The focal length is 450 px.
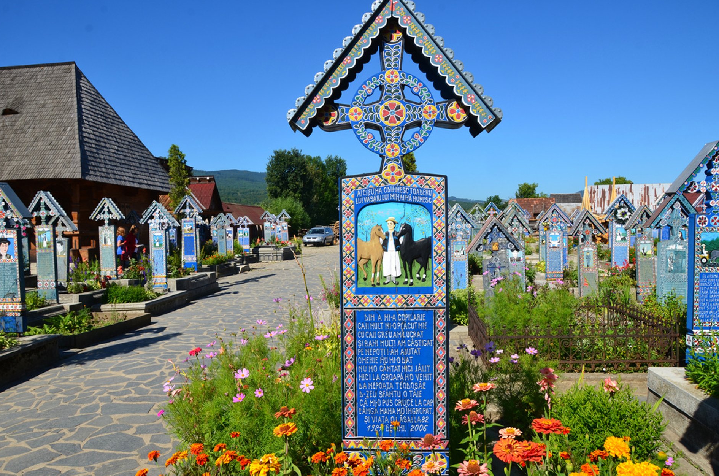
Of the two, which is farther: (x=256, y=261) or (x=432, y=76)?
(x=256, y=261)

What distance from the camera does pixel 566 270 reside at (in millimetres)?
14611

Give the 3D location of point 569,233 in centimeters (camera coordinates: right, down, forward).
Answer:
(593, -13, 1265)

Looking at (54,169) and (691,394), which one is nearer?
(691,394)

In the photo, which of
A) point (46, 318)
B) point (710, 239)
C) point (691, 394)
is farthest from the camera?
point (46, 318)

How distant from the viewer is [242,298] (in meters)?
13.8

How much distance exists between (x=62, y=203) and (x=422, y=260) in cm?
1867

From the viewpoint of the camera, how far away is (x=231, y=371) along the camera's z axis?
13.5 ft

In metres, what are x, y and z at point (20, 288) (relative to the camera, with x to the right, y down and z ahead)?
(-5.83, 0.87, 7.72)

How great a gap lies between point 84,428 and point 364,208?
158 inches

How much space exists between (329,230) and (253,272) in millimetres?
21812

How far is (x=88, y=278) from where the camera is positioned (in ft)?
39.3

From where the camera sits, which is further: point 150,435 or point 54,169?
point 54,169

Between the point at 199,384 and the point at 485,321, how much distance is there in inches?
188

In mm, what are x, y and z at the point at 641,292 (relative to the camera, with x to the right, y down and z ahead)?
(6754, 1317, 10743)

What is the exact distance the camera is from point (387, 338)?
11.3 feet

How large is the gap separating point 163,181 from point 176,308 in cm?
1247

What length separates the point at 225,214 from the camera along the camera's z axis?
25507mm

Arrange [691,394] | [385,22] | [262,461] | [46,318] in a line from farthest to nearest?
[46,318]
[691,394]
[385,22]
[262,461]

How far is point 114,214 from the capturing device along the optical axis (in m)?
13.8

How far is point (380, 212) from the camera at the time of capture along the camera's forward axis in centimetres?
348

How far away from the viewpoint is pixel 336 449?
138 inches

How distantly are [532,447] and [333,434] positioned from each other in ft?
5.32
